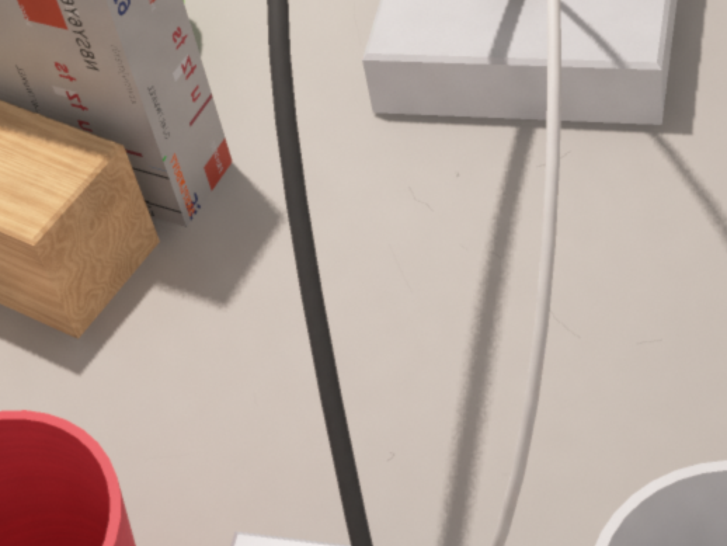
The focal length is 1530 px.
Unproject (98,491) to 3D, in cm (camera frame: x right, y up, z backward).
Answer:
(-7.7, -6.4, -44.5)

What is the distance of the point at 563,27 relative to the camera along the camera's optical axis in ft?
1.991

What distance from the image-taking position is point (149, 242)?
60.4 cm

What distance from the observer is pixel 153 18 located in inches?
21.74

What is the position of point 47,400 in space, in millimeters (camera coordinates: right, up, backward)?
(-118, -48, -569)

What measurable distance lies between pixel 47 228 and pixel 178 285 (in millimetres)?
68

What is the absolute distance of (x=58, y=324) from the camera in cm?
58.5

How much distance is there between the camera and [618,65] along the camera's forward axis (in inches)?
23.25

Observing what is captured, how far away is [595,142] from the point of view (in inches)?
24.07

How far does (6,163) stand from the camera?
569 mm

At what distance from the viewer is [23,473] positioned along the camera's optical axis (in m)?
0.456

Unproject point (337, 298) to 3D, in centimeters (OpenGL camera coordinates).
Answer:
(-1.0, -1.0, -58.0)

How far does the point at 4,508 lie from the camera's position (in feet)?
1.524
